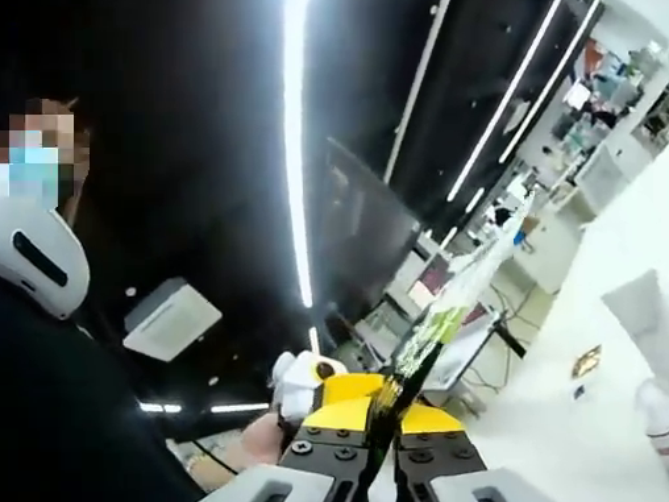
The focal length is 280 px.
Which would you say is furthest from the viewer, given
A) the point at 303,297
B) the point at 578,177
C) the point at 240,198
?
the point at 303,297

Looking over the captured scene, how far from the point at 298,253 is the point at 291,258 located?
396 mm

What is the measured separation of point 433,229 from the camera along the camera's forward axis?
5.76 metres

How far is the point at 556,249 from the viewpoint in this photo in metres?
2.13

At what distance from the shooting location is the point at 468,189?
5.38m

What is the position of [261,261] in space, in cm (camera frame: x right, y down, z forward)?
(-92.4, 12.3, 342.4)

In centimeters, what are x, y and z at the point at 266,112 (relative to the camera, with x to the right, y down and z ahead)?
(-59.7, -115.7, 208.2)

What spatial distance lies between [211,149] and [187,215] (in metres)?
0.64

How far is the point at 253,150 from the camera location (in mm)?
2283

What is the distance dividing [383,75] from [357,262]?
7.733 feet

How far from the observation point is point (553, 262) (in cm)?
223.3

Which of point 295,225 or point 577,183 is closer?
point 577,183

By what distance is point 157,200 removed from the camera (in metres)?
1.94

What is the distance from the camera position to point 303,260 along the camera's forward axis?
364.8cm

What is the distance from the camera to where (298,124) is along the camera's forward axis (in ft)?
6.45

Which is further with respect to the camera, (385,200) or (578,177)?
(578,177)

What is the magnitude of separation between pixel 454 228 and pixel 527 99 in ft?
11.27

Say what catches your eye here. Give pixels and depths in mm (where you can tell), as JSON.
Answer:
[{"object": "white headset", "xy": [26, 253]}, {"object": "gold packet", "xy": [586, 361], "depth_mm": 301}, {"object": "white tube", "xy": [649, 326]}]
